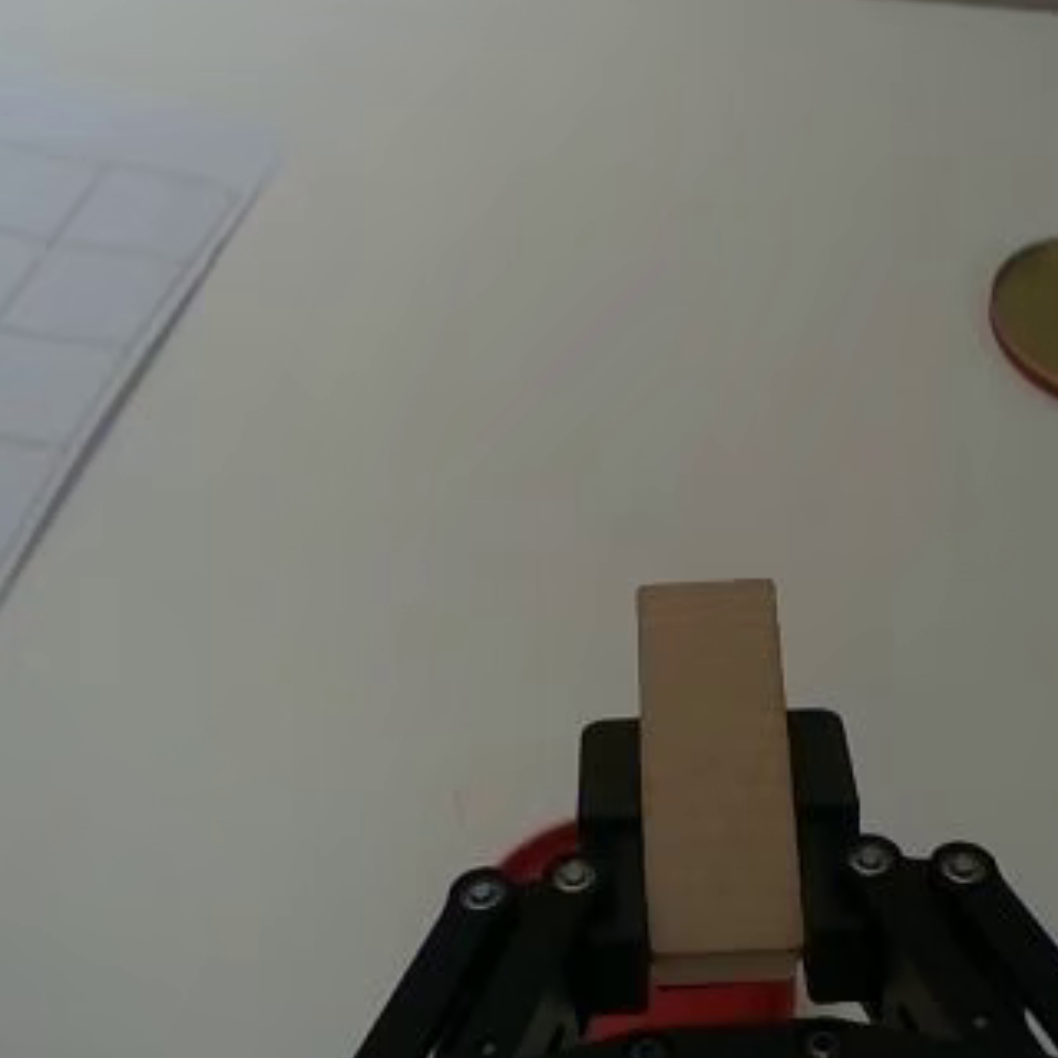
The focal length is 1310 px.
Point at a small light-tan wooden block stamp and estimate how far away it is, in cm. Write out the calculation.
Location: (722, 831)
Edges: (703, 583), (729, 978)
Span in pixels = sqrt((729 - 703)^2 + (978 - 583)^2) = 396 px
Physical span ≈ 4.8 cm
Depth = focal length * physical span / span in pixels = 1310 * 4.8 / 396 = 15.9 cm
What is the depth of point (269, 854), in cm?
25.7
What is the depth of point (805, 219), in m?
0.388
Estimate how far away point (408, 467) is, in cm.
31.9
